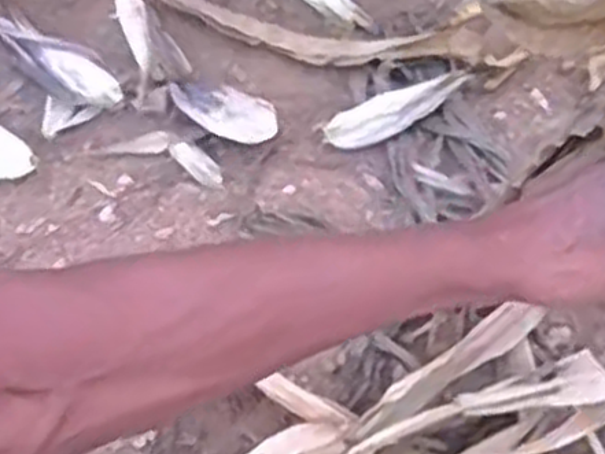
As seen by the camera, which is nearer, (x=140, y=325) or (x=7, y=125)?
(x=140, y=325)

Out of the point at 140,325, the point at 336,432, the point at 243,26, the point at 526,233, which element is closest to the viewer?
the point at 140,325

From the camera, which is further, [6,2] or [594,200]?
[6,2]

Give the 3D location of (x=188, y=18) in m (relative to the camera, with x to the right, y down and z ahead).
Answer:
(-0.183, -0.338, 1.609)

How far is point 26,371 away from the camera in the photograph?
0.394m

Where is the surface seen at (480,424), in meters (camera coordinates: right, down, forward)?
(0.243, 0.268, 1.337)

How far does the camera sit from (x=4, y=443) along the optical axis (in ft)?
1.243

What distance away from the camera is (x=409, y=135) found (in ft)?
4.950

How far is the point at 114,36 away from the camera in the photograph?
1616mm

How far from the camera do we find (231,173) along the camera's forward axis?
5.052 ft

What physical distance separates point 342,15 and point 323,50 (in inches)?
2.88

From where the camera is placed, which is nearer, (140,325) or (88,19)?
(140,325)

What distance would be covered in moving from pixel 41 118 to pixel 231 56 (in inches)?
12.44

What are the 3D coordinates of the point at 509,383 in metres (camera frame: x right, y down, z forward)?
(0.258, 0.194, 1.219)

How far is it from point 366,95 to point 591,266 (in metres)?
1.108

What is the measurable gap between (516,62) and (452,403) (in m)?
0.626

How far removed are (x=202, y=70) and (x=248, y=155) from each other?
0.175 m

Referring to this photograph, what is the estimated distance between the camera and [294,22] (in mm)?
1653

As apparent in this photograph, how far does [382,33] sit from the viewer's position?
62.65 inches

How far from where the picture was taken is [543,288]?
0.497 metres

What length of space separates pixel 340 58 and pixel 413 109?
0.165 m

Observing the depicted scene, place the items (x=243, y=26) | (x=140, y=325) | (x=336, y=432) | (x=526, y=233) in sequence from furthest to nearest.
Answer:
(x=243, y=26) > (x=336, y=432) > (x=526, y=233) > (x=140, y=325)

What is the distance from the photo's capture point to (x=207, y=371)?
438 mm
